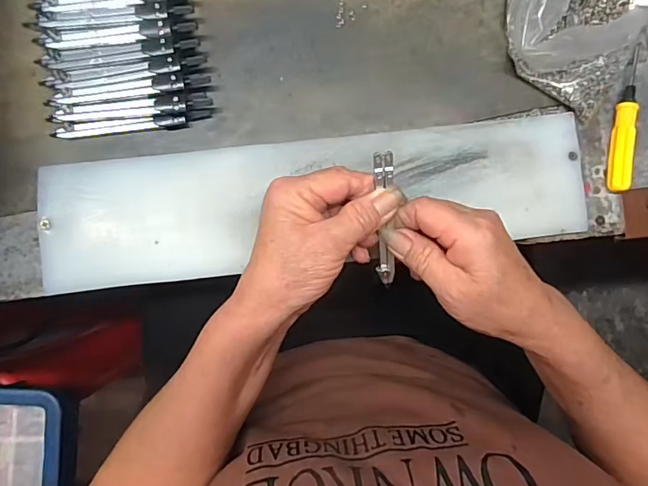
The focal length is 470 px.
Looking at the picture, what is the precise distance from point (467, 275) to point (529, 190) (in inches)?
5.15

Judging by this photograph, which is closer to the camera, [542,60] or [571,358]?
[571,358]

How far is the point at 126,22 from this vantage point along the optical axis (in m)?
0.341

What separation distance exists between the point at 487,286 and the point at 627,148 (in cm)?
19.7

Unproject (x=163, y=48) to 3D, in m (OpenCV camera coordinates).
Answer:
(-0.116, -0.140, 0.337)

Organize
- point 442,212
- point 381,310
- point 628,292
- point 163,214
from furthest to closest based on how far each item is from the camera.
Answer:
1. point 628,292
2. point 381,310
3. point 163,214
4. point 442,212

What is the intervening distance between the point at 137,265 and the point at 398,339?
0.776 feet

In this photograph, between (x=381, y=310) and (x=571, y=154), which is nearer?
(x=571, y=154)

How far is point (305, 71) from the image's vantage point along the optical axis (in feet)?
1.194

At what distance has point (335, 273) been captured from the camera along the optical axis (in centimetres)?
26.2

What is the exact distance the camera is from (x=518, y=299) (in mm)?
265

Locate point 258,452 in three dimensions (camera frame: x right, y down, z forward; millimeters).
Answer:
(-39, 123, 273)

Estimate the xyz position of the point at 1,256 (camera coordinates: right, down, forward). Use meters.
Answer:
(-0.234, 0.010, 0.339)

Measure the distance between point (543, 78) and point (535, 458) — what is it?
273mm

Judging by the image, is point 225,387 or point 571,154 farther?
point 571,154

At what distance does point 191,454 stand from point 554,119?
1.138 ft

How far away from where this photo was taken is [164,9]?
340 mm

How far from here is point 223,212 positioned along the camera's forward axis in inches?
13.40

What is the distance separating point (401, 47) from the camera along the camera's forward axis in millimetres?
367

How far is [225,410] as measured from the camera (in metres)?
0.280

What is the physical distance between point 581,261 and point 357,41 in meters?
0.815

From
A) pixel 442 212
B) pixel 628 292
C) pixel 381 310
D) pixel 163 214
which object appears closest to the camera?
pixel 442 212

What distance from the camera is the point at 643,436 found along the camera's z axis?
0.287 meters
